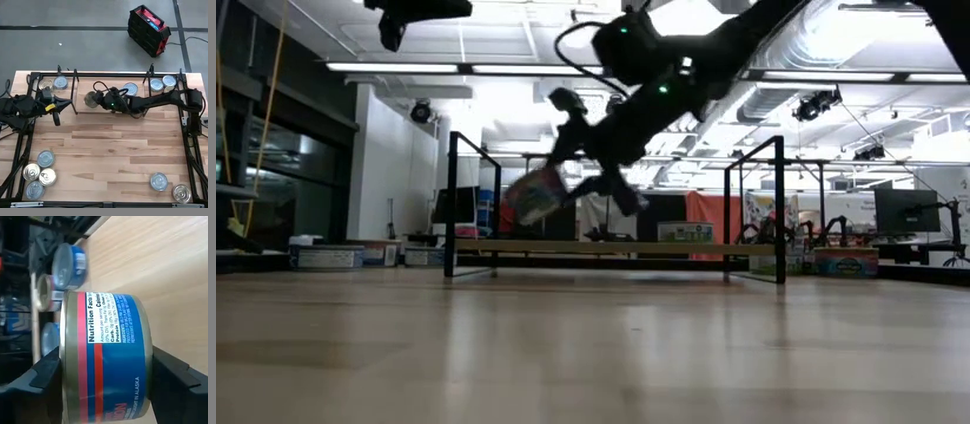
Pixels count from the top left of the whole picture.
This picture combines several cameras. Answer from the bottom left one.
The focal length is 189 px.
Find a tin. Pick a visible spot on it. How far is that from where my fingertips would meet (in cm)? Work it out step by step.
Where the fingertips would meet: pixel (107, 352), depth ≈ 10.9 cm
Tin: pixel (103, 354), depth ≈ 8.1 cm
Ahead = object depth - fingertip depth = 8.1 - 10.9 = -2.8 cm
Right of the fingertips ≈ -0.4 cm
Down from the fingertips ≈ -0.4 cm
Total distance = √(ahead² + right² + down²) = √((-2.8)² + (-0.4)² + (-0.4)²) = 2.9 cm
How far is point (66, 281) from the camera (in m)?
0.36
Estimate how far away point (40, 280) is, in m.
0.45
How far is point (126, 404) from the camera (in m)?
0.09
